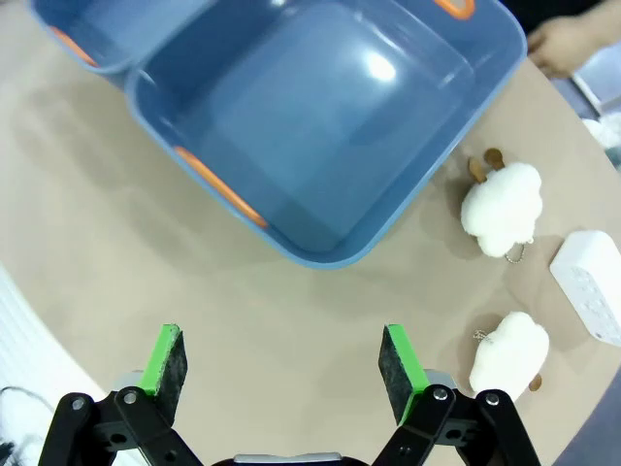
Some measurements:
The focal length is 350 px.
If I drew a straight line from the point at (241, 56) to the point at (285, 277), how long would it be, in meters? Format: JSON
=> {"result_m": 0.208}
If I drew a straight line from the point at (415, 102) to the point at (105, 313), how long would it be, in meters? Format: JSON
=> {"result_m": 0.351}
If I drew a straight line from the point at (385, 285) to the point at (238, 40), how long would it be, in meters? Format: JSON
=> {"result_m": 0.256}
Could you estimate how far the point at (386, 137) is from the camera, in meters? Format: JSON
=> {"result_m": 0.300}
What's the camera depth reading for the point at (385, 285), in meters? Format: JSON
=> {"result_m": 0.299}
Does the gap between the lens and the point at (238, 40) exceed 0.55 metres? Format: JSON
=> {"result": false}
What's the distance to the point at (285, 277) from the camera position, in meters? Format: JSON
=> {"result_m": 0.296}
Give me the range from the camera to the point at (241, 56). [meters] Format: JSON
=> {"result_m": 0.297}
